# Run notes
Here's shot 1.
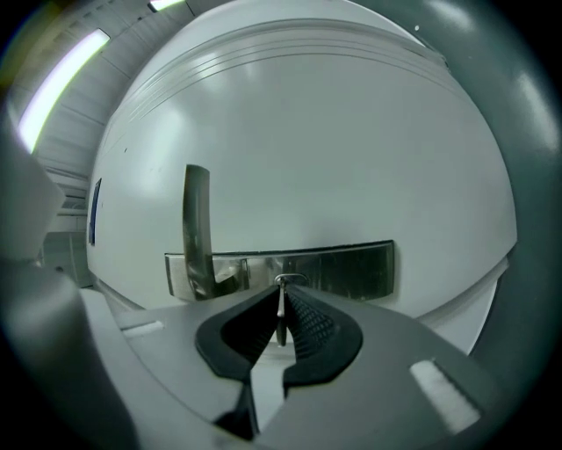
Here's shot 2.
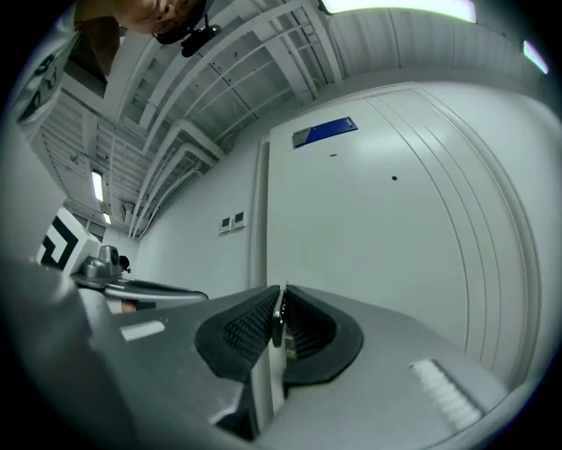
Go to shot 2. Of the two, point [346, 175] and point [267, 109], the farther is point [267, 109].
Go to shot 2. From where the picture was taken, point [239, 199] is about 70.1cm away.
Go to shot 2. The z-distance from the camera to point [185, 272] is 79.0cm.
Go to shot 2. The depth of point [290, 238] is 40.2cm.
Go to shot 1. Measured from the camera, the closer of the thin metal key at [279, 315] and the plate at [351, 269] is the thin metal key.
